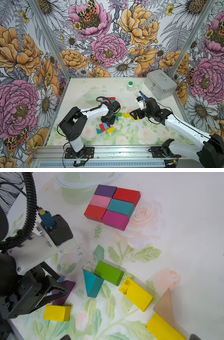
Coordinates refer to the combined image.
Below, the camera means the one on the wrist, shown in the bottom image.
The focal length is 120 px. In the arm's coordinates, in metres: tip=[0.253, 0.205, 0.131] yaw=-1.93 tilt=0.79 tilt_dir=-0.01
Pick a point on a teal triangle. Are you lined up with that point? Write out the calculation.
Teal triangle: pixel (92, 282)
Going straight down, the gripper lands at: (151, 323)
Gap right in the image: about -0.111 m
Gap up in the image: about 0.064 m
Image right, in the arm's axes = (cos(yaw), sin(yaw)) = (cos(-1.93), sin(-1.93)) = (-0.352, -0.936)
Image up, in the arm's axes = (-sin(yaw), cos(yaw)) = (0.936, -0.352)
Move = gap right * image right + gap up * image up = -0.111 * (-0.352, -0.936) + 0.064 * (0.936, -0.352) = (0.099, 0.081) m
Goal = tip + move = (0.253, 0.205) + (0.099, 0.081) = (0.352, 0.286) m
Length of the move = sqrt(0.099^2 + 0.081^2) = 0.128 m
Lined up (within 0.02 m)? 0.128 >= 0.02, so no
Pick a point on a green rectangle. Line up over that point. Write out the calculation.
Green rectangle: pixel (108, 272)
Going straight down, the gripper lands at: (151, 323)
Gap right in the image: about -0.083 m
Gap up in the image: about 0.085 m
Image right, in the arm's axes = (cos(yaw), sin(yaw)) = (cos(-1.93), sin(-1.93)) = (-0.352, -0.936)
Image up, in the arm's axes = (-sin(yaw), cos(yaw)) = (0.936, -0.352)
Move = gap right * image right + gap up * image up = -0.083 * (-0.352, -0.936) + 0.085 * (0.936, -0.352) = (0.109, 0.048) m
Goal = tip + move = (0.253, 0.205) + (0.109, 0.048) = (0.362, 0.253) m
Length of the move = sqrt(0.109^2 + 0.048^2) = 0.119 m
Lined up already (within 0.02 m)? 0.119 >= 0.02, so no
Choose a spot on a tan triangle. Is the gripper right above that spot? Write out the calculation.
Tan triangle: pixel (164, 306)
Going straight down, the gripper lands at: (151, 323)
Gap right in the image: about 0.023 m
Gap up in the image: about 0.025 m
Image right, in the arm's axes = (cos(yaw), sin(yaw)) = (cos(-1.93), sin(-1.93)) = (-0.352, -0.936)
Image up, in the arm's axes = (-sin(yaw), cos(yaw)) = (0.936, -0.352)
Move = gap right * image right + gap up * image up = 0.023 * (-0.352, -0.936) + 0.025 * (0.936, -0.352) = (0.015, -0.030) m
Goal = tip + move = (0.253, 0.205) + (0.015, -0.030) = (0.268, 0.175) m
Length of the move = sqrt(0.015^2 + (-0.030)^2) = 0.034 m
Lined up (within 0.02 m)? 0.034 >= 0.02, so no
